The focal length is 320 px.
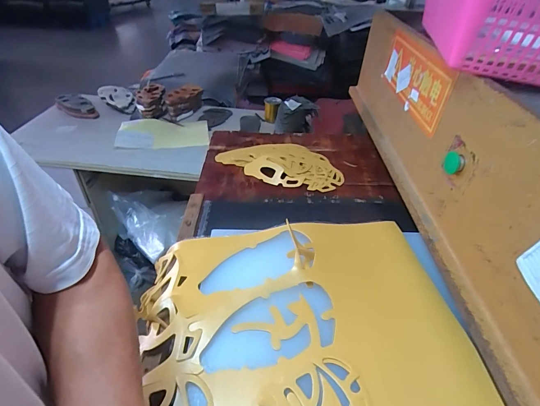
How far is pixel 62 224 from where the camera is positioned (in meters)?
0.276

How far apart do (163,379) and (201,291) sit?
14.3cm

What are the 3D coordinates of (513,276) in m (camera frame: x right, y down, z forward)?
(0.323, 0.098, 0.427)

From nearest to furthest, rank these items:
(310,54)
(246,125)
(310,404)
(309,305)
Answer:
(310,404), (309,305), (246,125), (310,54)

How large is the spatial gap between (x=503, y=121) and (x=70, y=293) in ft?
1.847

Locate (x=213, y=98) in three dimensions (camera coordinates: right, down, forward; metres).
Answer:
(-0.355, -0.651, 2.015)

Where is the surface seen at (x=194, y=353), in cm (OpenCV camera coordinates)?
(-11.0, 22.0, 47.2)

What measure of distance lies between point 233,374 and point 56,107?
147.5 centimetres

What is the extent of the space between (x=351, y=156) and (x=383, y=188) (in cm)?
15.1

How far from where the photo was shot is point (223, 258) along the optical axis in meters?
0.624

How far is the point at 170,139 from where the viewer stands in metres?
1.299

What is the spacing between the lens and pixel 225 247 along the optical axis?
649 mm

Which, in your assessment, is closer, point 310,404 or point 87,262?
point 87,262

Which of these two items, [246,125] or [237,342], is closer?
[237,342]

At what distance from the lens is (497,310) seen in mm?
461

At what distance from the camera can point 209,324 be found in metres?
0.502

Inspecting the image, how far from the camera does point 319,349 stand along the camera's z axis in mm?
484

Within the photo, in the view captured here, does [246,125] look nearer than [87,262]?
No

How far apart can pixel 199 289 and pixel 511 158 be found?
507mm

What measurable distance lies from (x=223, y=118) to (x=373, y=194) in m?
0.859

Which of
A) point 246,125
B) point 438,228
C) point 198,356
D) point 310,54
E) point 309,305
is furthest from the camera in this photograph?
point 310,54

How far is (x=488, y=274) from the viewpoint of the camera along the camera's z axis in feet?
1.576

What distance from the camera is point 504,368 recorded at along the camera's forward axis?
16.38 inches
